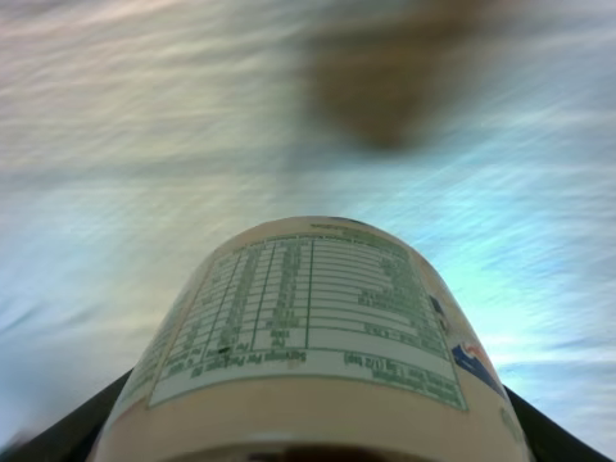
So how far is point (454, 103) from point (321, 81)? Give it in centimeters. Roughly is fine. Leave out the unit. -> 4
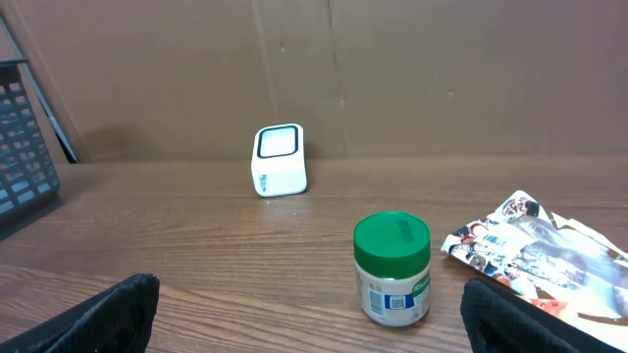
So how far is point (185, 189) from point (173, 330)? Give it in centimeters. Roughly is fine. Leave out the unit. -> 36
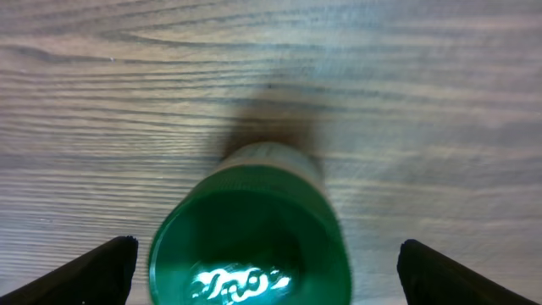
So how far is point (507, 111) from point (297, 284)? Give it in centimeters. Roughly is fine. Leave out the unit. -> 15
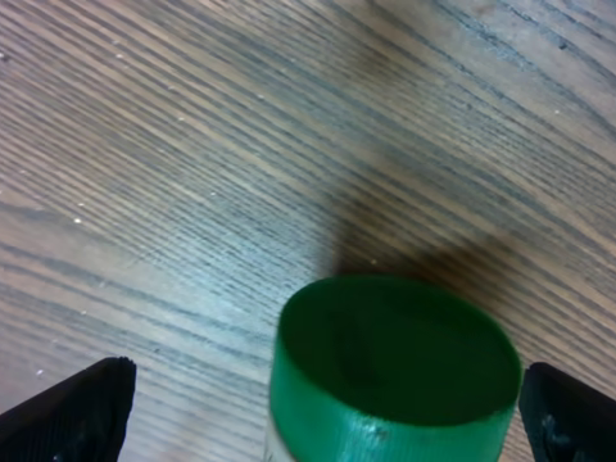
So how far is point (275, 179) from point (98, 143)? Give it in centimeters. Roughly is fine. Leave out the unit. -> 6
